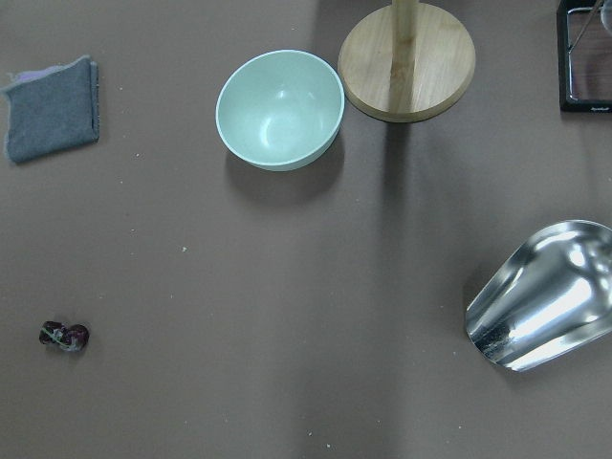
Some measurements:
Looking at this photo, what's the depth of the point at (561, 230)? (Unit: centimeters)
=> About 39.1 centimeters.
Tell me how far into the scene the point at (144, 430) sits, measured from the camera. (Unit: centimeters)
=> About 43.8 centimeters.
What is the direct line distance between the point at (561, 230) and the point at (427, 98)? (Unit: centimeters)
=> About 19.1 centimeters.
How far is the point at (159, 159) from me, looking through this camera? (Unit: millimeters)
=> About 526 millimeters.
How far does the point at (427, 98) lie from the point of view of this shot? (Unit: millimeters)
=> About 475 millimeters.
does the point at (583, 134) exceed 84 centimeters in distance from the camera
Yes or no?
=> No.
